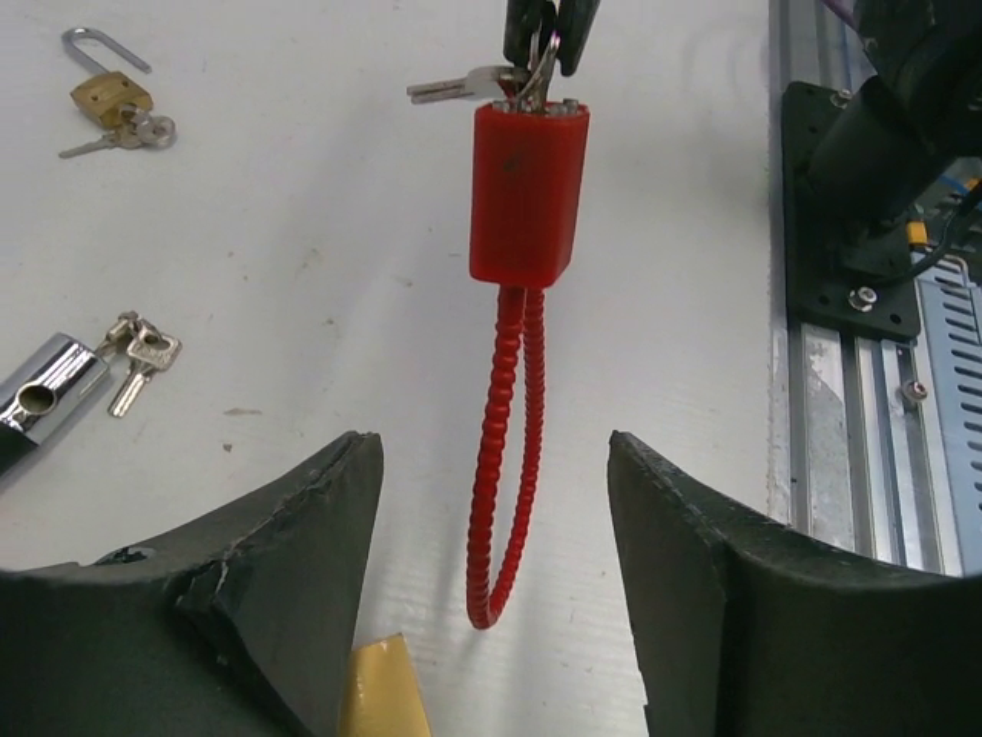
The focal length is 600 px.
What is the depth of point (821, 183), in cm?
34.1
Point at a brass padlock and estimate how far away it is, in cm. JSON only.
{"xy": [111, 92], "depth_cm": 31.8}
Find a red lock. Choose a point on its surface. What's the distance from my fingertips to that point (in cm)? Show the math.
Where the fingertips would meet: pixel (492, 447), depth ≈ 14.9 cm
Red lock: pixel (530, 154), depth ≈ 10.1 cm
Ahead = object depth − fingertip depth = 10.1 − 14.9 = -4.8 cm
Right of the fingertips ≈ 0.6 cm
Down from the fingertips ≈ -5.5 cm
Total distance = √(ahead² + right² + down²) = √((-4.8)² + 0.6² + (-5.5)²) = 7.3 cm
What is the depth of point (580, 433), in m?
0.271
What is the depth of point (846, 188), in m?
0.329
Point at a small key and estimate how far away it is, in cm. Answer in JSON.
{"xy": [485, 83], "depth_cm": 11.4}
